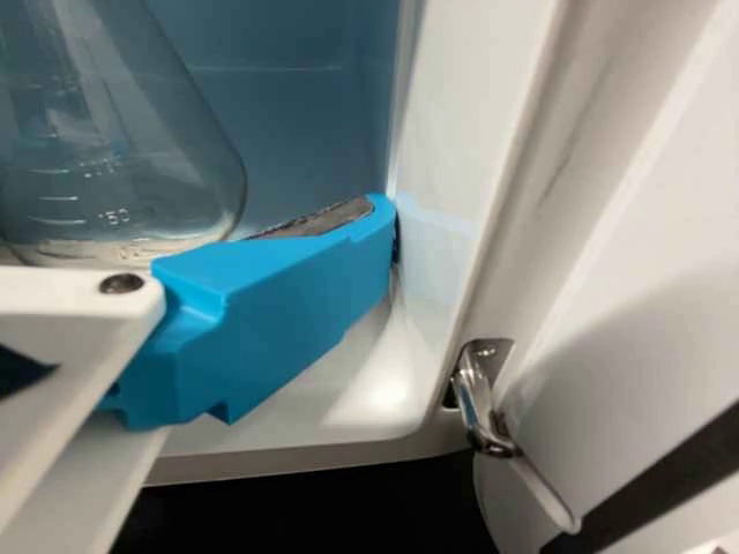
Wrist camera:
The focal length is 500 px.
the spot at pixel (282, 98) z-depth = 25 centimetres
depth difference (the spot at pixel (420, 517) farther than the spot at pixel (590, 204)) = 8 centimetres
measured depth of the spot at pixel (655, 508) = 8 centimetres
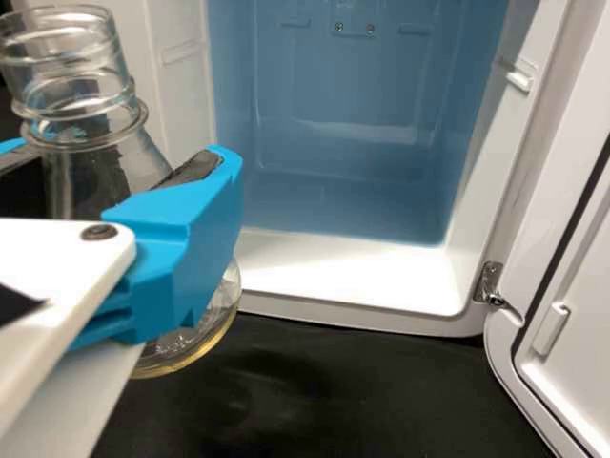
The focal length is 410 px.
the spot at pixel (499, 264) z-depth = 27 centimetres
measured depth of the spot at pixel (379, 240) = 37 centimetres
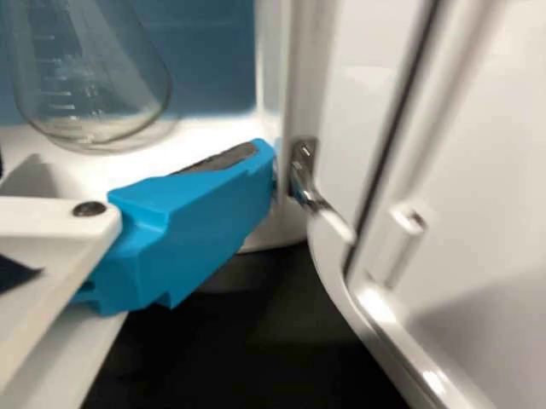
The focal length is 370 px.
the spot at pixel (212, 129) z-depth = 22 centimetres
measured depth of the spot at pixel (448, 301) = 11 centimetres
